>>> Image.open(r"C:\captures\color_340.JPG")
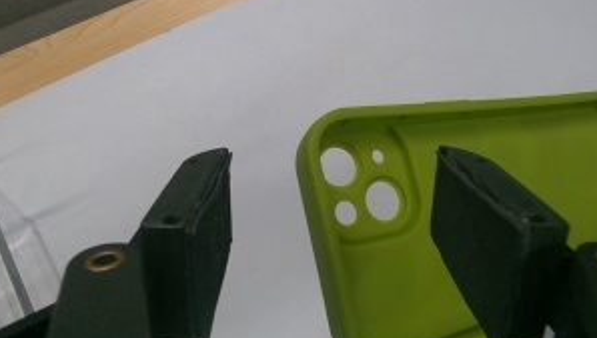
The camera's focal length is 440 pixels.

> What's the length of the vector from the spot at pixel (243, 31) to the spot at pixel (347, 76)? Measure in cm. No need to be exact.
approximately 11 centimeters
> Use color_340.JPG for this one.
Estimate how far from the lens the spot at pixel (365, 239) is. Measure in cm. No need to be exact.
approximately 15 centimeters
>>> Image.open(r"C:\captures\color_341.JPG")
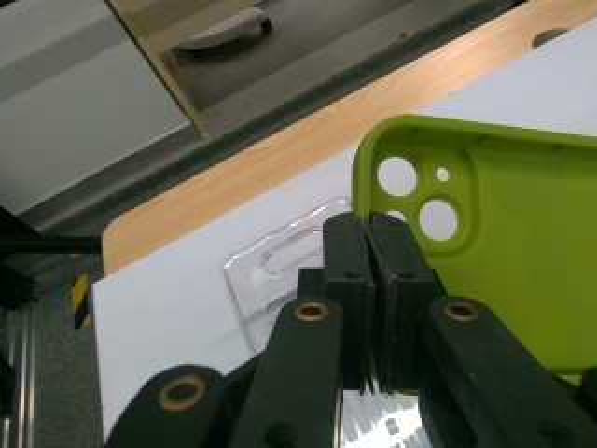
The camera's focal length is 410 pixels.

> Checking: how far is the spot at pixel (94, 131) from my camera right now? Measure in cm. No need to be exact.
approximately 138 centimeters
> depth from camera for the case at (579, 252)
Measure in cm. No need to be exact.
approximately 10 centimeters
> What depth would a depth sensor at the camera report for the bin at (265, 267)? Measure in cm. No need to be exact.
approximately 35 centimeters
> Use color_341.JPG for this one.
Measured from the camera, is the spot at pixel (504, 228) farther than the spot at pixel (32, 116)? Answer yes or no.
no
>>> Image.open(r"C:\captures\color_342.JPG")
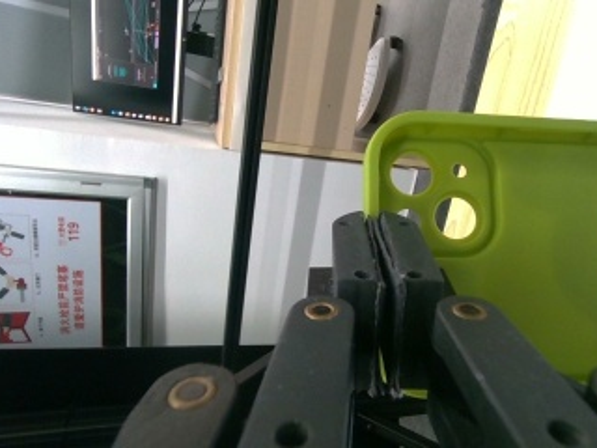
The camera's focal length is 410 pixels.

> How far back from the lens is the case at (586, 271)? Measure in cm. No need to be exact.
approximately 9 centimeters
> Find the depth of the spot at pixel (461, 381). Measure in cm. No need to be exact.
approximately 6 centimeters
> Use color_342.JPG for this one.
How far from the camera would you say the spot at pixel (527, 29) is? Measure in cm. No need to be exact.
approximately 29 centimeters
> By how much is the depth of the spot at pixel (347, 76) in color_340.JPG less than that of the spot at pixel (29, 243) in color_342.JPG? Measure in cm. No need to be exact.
81 centimeters
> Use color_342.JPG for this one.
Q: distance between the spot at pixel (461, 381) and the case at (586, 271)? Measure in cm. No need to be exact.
approximately 6 centimeters
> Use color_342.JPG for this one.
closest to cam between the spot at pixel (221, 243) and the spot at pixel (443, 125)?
the spot at pixel (443, 125)
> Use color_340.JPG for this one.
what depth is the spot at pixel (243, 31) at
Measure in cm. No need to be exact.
approximately 39 centimeters
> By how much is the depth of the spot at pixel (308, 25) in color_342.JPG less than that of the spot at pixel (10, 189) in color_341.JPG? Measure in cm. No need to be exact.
23 centimeters
